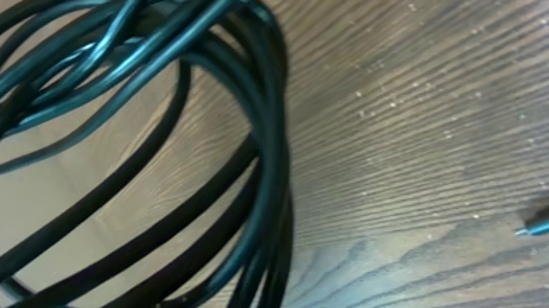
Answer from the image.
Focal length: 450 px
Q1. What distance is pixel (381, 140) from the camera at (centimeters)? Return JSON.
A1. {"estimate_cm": 23.8}

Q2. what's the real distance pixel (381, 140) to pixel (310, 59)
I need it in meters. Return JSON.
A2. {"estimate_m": 0.057}

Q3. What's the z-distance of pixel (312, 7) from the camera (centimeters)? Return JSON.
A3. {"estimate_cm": 23.0}

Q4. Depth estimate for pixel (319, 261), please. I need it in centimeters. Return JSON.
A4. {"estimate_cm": 33.1}

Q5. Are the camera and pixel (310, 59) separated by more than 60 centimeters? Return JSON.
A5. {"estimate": false}

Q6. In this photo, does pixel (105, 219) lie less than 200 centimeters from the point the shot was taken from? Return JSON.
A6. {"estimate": true}

